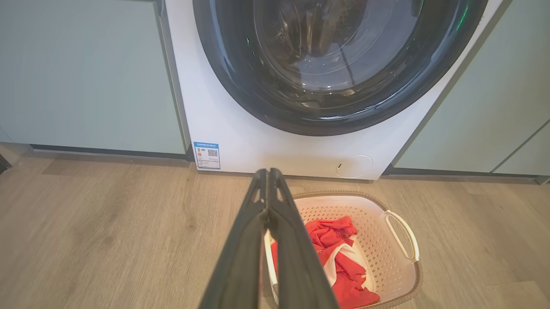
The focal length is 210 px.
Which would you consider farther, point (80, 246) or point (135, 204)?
point (135, 204)

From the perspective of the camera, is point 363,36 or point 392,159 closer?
point 363,36

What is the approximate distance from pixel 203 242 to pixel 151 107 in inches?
13.89

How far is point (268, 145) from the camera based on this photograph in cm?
57.9

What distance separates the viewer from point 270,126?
49.3cm

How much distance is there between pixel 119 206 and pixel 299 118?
546 mm

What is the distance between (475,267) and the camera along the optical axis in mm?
557

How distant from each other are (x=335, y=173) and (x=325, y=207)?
0.182m

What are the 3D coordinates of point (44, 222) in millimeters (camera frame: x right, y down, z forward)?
(-598, 191, 514)

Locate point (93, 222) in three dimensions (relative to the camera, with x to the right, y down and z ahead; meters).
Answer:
(-0.472, 0.193, 0.531)

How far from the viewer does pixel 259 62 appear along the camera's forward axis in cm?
42.0

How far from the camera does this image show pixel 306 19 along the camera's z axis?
0.390m

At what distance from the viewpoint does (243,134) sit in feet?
1.798

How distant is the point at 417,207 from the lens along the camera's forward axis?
68.8 cm

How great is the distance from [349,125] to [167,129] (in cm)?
45.6

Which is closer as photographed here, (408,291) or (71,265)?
(408,291)

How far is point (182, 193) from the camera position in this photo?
24.42 inches

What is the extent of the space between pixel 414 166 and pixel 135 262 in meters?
0.845

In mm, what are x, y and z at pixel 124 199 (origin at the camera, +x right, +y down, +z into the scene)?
(-425, 144, 588)

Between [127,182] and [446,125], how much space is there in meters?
0.940

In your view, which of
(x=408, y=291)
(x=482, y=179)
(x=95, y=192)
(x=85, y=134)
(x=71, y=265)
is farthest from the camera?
(x=482, y=179)

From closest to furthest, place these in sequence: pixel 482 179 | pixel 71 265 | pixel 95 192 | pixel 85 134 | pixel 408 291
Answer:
pixel 408 291
pixel 71 265
pixel 85 134
pixel 95 192
pixel 482 179

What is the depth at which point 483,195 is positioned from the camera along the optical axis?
2.513ft
